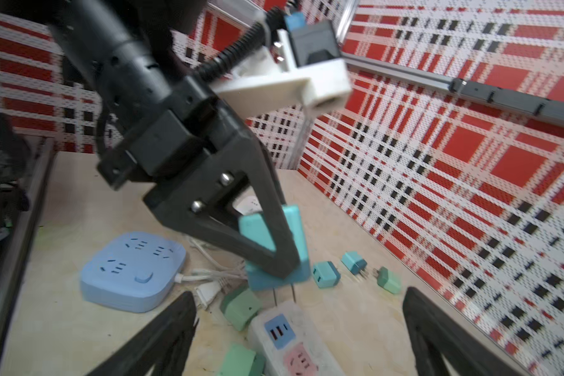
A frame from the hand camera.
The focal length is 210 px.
Do you disagree or agree: the gripper isn't to the left of the blue socket block at <132, 270> in the wrist camera image.

agree

Copying the photo's arrangement of the white power strip and the blue socket block at <132, 270> onto a shelf, which side would the blue socket block at <132, 270> occupy, left or right?

left

For a time-of-flight sensor at the lens, would the plug or the white power strip return its echo earlier? Answer the white power strip or the plug.

the plug

